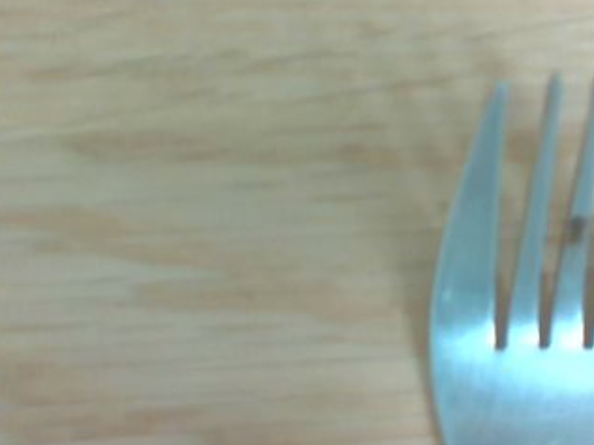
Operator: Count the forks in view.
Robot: There is one fork in view.
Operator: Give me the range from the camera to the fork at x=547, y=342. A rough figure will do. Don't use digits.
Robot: fourteen centimetres
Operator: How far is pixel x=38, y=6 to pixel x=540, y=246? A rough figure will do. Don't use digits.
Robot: seven centimetres
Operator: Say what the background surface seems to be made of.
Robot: The surface seems to be made of light wood, or a material with a wood-grain finish.
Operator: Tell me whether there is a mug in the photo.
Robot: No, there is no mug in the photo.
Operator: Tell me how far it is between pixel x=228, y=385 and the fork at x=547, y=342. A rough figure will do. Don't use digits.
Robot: four centimetres
